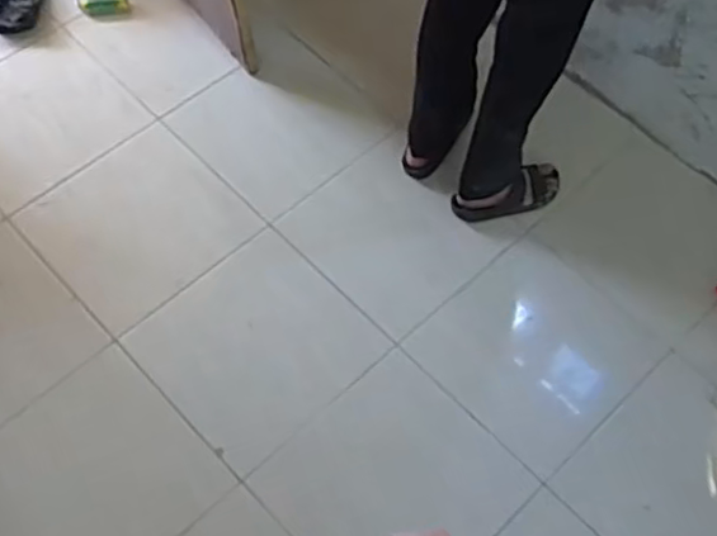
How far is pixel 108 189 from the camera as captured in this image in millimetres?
1785

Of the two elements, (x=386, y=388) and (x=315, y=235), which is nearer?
(x=386, y=388)

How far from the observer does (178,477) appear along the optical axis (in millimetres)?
1452

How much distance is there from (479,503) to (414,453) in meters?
0.148

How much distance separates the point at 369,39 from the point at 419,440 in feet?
2.955

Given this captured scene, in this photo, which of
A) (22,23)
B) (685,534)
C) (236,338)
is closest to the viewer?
(685,534)

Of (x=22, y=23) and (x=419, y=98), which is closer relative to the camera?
(x=419, y=98)

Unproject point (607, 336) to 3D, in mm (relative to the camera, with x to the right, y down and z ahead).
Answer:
(480, 132, 1546)

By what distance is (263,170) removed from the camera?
1.778 m

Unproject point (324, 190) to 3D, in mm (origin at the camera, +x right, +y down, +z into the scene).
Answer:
(-70, -161, 1733)

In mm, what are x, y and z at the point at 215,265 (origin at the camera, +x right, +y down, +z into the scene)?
(-288, -4, 1699)

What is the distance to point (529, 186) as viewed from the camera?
167.0cm

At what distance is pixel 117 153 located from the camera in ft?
5.971

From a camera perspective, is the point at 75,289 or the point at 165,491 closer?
the point at 165,491

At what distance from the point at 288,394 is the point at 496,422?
0.387m

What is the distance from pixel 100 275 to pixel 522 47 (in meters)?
0.942

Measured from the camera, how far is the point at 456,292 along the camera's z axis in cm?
155.6

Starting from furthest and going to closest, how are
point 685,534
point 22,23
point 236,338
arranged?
point 22,23, point 236,338, point 685,534

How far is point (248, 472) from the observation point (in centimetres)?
147.4

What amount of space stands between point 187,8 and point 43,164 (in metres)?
0.513

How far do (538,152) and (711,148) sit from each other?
475 mm

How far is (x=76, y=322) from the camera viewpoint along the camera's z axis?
1.661 meters

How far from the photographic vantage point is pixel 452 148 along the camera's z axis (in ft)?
5.543
